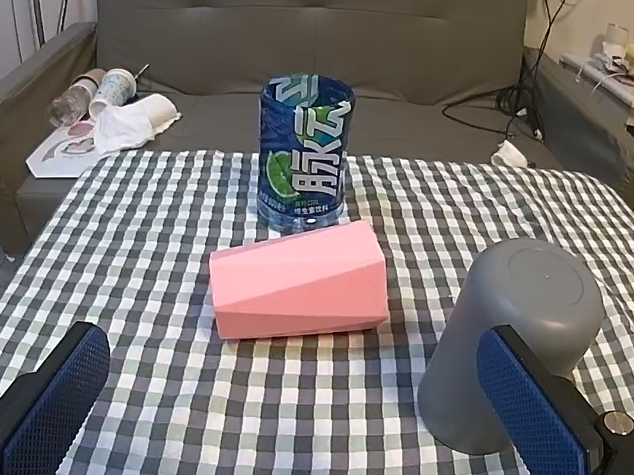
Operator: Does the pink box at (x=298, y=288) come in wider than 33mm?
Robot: Yes.
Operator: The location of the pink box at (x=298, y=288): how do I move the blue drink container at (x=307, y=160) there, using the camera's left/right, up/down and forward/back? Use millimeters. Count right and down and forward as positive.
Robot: -7, +75, -74
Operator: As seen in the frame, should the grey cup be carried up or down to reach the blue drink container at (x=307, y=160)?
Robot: up
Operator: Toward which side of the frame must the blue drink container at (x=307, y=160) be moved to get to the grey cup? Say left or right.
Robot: right
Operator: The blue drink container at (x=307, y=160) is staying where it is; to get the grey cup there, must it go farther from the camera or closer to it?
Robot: farther
